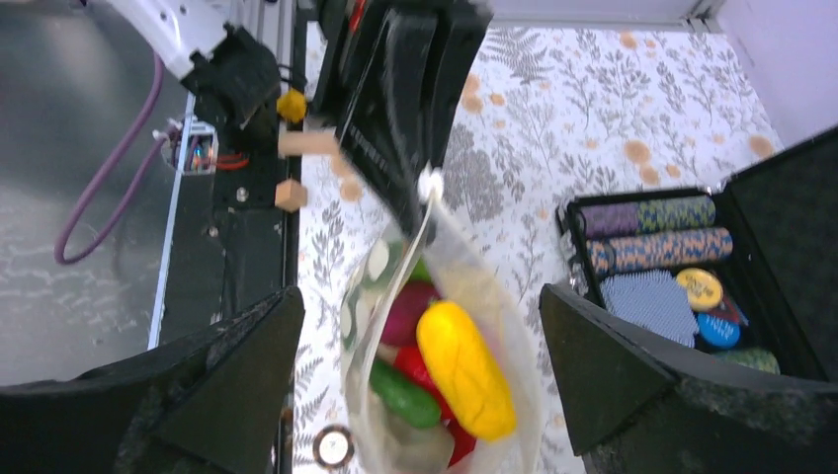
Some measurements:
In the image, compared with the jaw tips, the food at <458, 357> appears lower.
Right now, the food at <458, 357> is 16.8 cm from the gripper tips.
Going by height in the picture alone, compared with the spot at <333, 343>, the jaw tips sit higher.
